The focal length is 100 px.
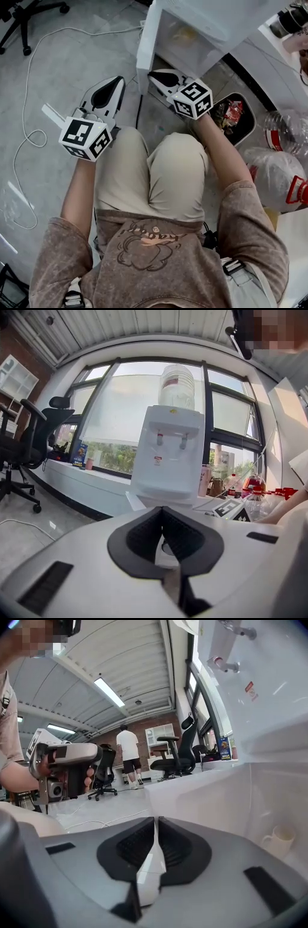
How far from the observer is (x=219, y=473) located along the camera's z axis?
3.381 feet

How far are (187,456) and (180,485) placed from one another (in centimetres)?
13.6

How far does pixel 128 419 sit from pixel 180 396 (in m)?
0.846

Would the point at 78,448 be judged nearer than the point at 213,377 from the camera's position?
Yes

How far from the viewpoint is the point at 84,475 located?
74.3 cm

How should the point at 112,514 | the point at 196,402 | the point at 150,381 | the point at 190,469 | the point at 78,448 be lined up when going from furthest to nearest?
the point at 150,381
the point at 196,402
the point at 78,448
the point at 112,514
the point at 190,469

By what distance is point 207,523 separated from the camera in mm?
59

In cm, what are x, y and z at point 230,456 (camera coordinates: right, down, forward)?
(98.3, -9.8, 102.5)

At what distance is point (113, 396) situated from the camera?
1.228m

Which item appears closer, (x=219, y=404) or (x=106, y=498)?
(x=106, y=498)

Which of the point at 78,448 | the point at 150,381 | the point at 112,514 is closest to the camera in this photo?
the point at 112,514

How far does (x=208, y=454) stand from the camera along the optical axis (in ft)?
2.973

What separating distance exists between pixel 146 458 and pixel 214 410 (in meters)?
1.234

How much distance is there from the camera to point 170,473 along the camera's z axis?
42.1 centimetres

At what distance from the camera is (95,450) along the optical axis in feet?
3.897

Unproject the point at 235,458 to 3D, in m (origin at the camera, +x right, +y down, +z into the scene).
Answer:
(1.078, -0.075, 1.026)

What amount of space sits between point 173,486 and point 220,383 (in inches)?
71.83

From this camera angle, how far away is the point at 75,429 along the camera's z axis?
3.678ft

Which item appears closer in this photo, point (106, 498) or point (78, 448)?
point (106, 498)

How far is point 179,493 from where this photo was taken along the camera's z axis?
371mm

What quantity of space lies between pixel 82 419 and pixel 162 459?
1400 mm

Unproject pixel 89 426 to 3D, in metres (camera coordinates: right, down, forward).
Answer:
(-0.950, -0.545, 1.220)

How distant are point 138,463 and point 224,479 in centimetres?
113.6
